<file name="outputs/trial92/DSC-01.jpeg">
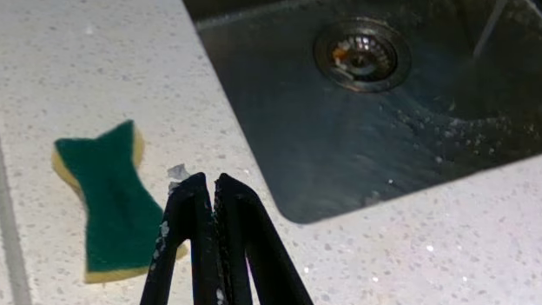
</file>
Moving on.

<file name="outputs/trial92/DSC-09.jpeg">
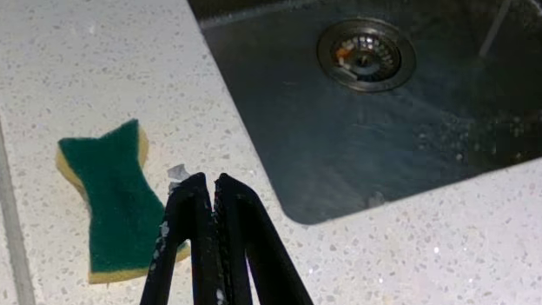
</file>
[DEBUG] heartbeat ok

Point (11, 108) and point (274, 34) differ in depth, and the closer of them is point (11, 108).
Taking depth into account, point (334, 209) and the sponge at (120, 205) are 318 millimeters apart.
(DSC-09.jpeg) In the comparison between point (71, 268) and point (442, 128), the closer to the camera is point (71, 268).
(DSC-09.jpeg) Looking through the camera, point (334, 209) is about 630 millimeters away.
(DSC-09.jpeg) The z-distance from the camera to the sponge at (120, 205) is 359 millimeters.
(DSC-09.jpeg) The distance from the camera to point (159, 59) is 445 millimeters.
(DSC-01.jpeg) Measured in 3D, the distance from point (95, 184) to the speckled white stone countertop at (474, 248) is 242 millimeters.
